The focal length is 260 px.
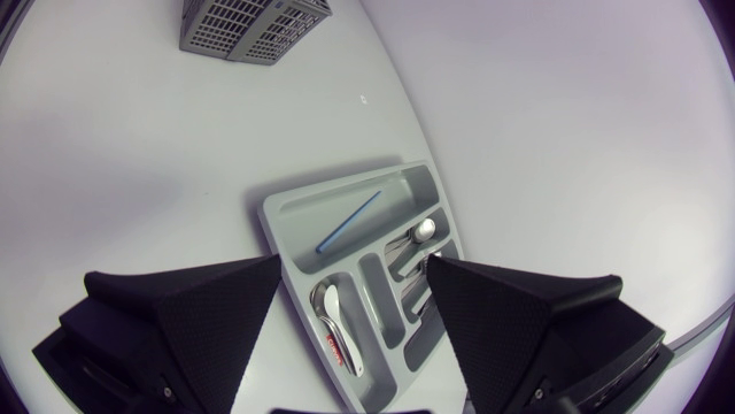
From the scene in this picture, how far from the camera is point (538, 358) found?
0.124ft

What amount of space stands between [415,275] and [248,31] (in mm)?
431

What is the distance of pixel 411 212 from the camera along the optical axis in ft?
1.500

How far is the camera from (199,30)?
0.201m

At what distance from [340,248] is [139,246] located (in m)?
0.223

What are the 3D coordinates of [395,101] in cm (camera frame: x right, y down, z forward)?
(9.8, -23.3, 62.7)

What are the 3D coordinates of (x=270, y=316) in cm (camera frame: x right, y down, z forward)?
(-8.2, 11.7, 22.0)

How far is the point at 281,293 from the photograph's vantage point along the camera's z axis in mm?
239

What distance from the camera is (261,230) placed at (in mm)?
246

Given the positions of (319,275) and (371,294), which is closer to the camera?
(319,275)

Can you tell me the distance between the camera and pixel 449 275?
0.085m

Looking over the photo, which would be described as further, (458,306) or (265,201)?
(265,201)

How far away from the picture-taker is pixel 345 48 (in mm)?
518

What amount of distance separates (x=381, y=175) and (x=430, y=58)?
0.514 meters

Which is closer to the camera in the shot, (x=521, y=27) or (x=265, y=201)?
(x=265, y=201)

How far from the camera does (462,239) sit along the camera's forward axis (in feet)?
2.278

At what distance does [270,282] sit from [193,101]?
0.751 feet

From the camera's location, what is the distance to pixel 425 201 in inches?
19.35

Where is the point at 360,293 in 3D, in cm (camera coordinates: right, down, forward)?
(0.3, 10.6, 26.5)

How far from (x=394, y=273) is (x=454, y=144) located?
1.493 ft

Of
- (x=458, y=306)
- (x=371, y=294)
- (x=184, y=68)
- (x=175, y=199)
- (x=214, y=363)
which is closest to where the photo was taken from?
(x=214, y=363)

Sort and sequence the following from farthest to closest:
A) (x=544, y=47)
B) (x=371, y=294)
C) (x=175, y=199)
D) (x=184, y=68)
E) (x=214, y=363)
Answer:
(x=544, y=47)
(x=371, y=294)
(x=184, y=68)
(x=175, y=199)
(x=214, y=363)

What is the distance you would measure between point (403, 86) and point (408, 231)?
48.1cm
